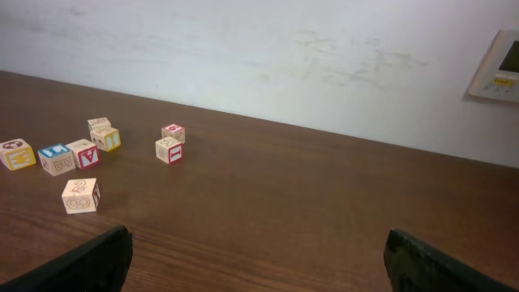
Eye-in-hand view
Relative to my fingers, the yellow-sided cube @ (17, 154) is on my left.
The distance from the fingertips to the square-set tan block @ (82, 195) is 29.1 centimetres.
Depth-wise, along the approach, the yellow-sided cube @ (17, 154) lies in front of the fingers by 24.8 centimetres.
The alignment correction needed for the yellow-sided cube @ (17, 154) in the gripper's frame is 33.3 centimetres left and 9.0 centimetres down.
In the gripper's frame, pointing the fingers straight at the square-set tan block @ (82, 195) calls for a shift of 20.4 centimetres left and 10.7 centimetres down.
